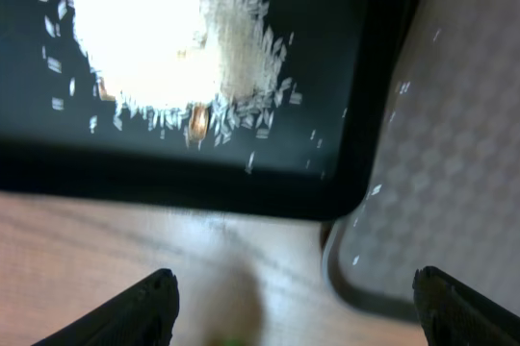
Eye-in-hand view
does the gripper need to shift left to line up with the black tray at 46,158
Yes.
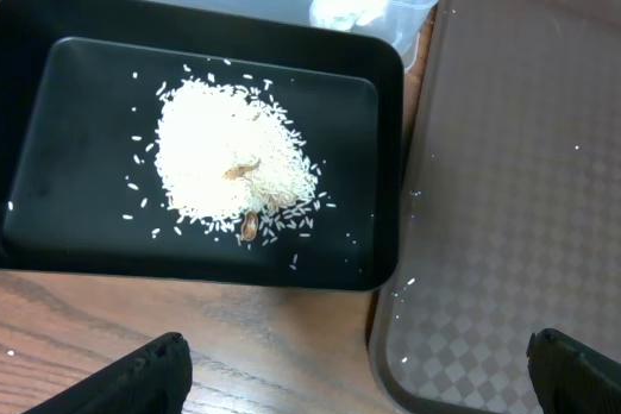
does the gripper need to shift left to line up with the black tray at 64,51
Yes.
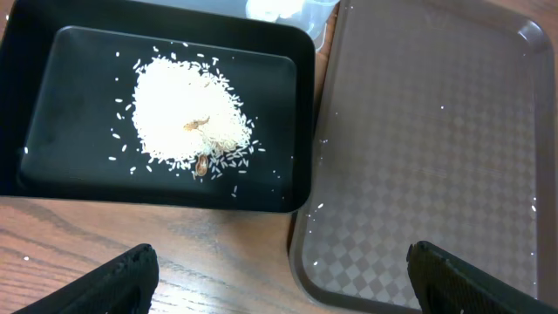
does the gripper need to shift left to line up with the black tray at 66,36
Yes.
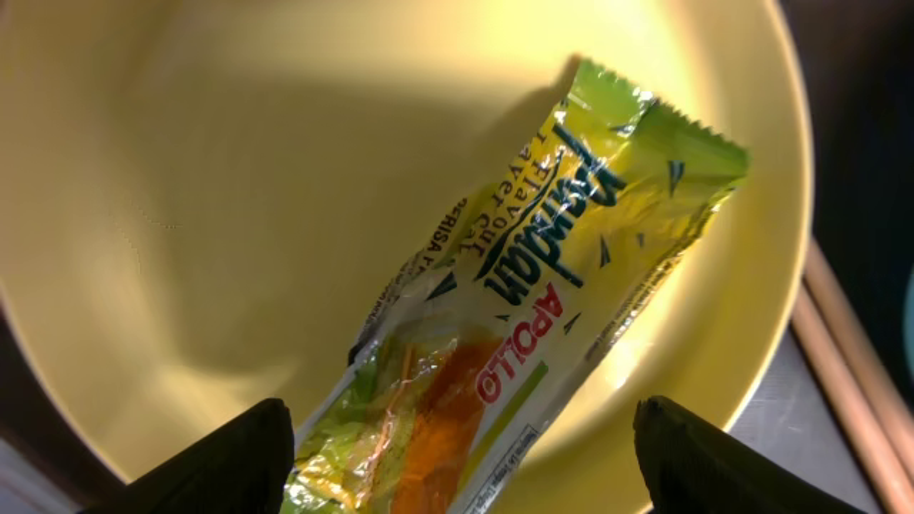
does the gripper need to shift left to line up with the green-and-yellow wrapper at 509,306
No.
